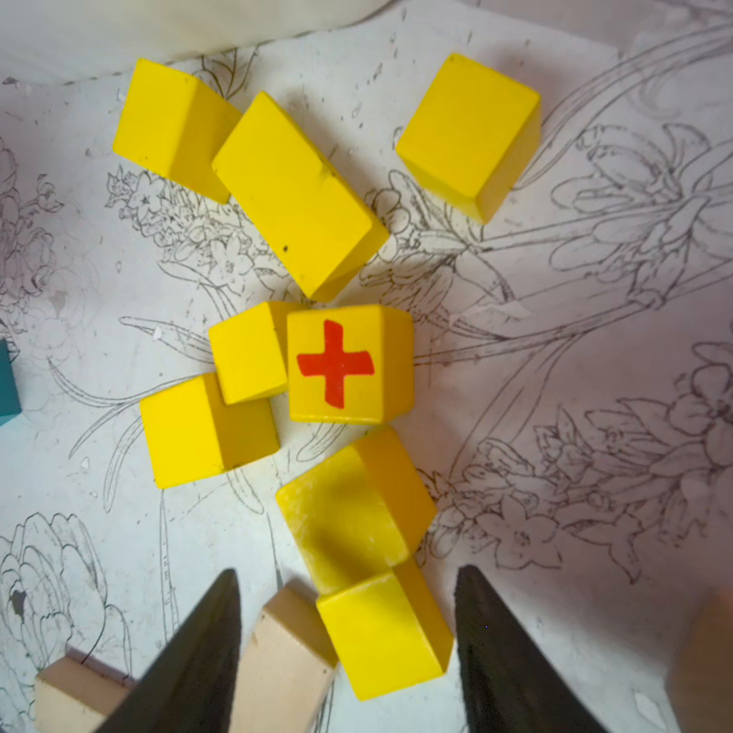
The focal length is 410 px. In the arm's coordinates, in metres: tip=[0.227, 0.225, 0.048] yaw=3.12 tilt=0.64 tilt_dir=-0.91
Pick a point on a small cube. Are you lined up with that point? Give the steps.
Small cube: pixel (383, 634)
Spot straight below the gripper: (367, 571)
Gap right in the image ≈ 0.000 m
Gap up in the image ≈ -0.024 m
Image right, in the arm's axes = (cos(yaw), sin(yaw)) = (cos(3.12), sin(3.12)) = (-1.000, 0.022)
Image up, in the arm's axes = (-sin(yaw), cos(yaw)) = (-0.022, -1.000)
Move = gap right × image right + gap up × image up = 0.000 × (-1.000, 0.022) + (-0.024) × (-0.022, -1.000) = (0.001, 0.024) m
Target = tip + move = (0.227, 0.225) + (0.001, 0.024) = (0.228, 0.249) m
Distance to move = √(0.001² + 0.024²) = 0.024 m
Lined up (within 0.02 m)? 0.024 ≥ 0.02, so no
